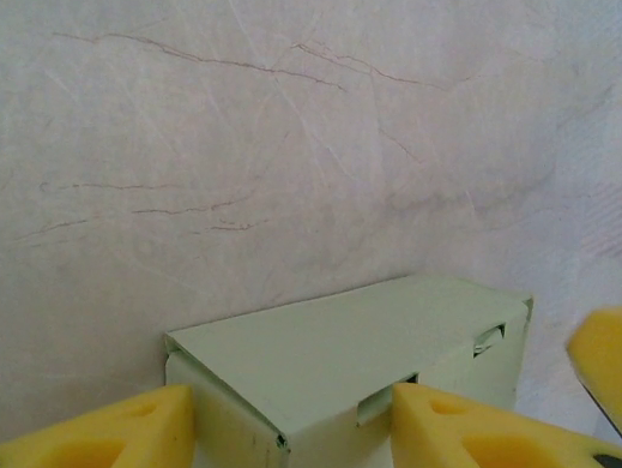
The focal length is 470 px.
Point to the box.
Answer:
[354,355]

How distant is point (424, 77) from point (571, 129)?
15.7 cm

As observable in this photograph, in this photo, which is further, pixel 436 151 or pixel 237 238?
pixel 436 151

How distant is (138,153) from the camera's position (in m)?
0.089

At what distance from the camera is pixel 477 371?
0.122 meters

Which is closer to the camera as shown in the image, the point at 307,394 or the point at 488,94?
the point at 307,394

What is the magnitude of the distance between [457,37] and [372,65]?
0.159 ft

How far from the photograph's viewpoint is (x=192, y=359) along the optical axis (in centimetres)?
9.4

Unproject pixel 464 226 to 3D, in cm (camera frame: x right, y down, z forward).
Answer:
(6.2, -0.3, 19.5)

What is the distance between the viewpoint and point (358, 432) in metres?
0.086

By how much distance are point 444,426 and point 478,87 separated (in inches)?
5.70

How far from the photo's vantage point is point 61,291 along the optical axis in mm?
83

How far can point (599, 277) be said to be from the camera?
0.389 meters

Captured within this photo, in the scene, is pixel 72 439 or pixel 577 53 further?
pixel 577 53

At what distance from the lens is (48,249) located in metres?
0.080

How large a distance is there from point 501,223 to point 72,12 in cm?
19.8

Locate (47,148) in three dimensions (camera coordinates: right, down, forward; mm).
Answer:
(-45, -14, 77)

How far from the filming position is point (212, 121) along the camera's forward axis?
0.099 metres
